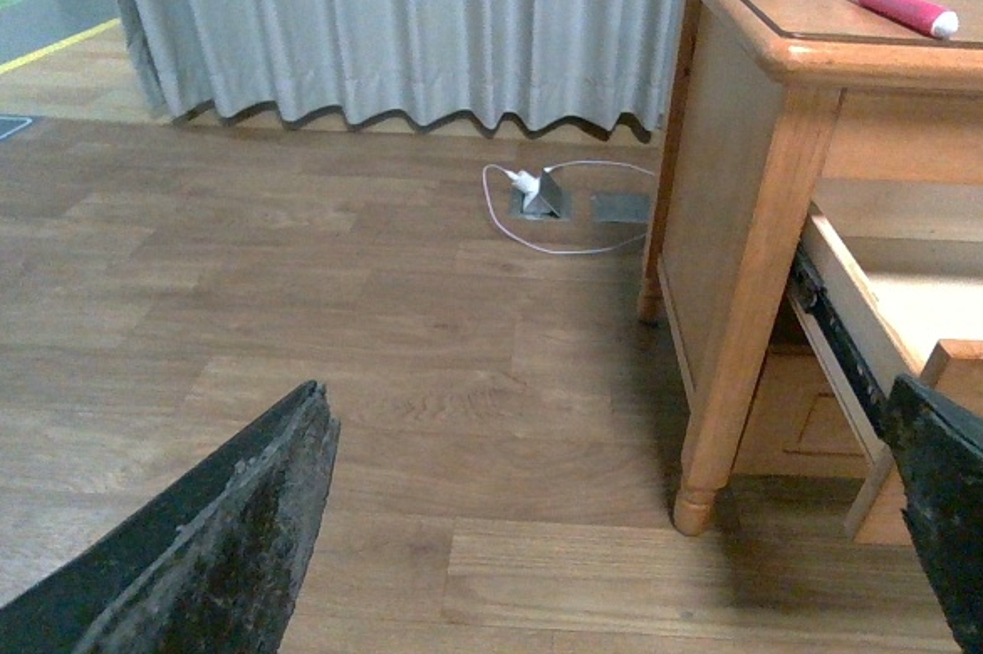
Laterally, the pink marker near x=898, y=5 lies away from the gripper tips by 0.220m right.
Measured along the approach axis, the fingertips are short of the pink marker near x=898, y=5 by 0.369m.
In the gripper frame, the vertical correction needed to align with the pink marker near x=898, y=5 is 0.004m up.
